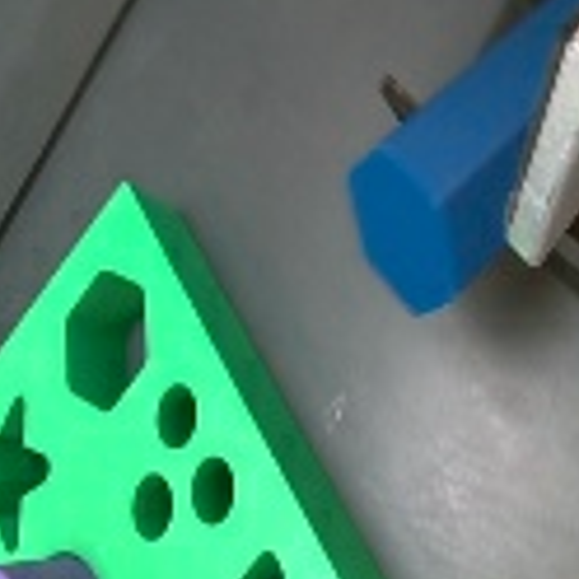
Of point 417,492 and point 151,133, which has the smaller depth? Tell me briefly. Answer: Looks like point 417,492.
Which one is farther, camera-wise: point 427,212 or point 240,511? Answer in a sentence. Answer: Point 240,511 is more distant.
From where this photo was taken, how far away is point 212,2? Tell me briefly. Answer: 0.432 m from the camera.
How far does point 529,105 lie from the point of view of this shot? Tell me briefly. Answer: 0.243 m, roughly.
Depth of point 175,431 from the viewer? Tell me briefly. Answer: 0.359 m from the camera.
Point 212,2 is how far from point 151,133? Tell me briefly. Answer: Approximately 0.069 m.
